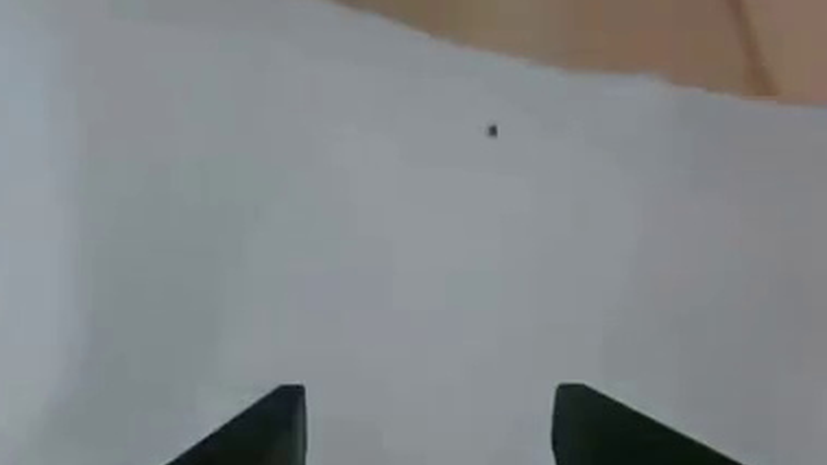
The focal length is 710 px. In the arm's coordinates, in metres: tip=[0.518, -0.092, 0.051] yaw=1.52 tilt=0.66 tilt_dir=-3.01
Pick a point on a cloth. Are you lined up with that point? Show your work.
Cloth: at (380, 265)
Going straight down, the gripper lands at: (437, 433)
Error right in the image ~ -0.012 m
Error up in the image ~ 0.038 m
Image right, in the arm's axes = (cos(yaw), sin(yaw)) = (cos(1.52), sin(1.52)) = (0.051, 0.999)
Image up, in the arm's axes = (-sin(yaw), cos(yaw)) = (-0.999, 0.051)
Move = error right * image right + error up * image up = -0.012 * (0.051, 0.999) + 0.038 * (-0.999, 0.051) = (-0.039, -0.010) m
Target = tip + move = (0.518, -0.092) + (-0.039, -0.010) = (0.479, -0.102) m
Length of the move = sqrt((-0.039)**2 + (-0.010)**2) = 0.040 m
Lined up (within 0.02 m)? 0.040 >= 0.02, so no
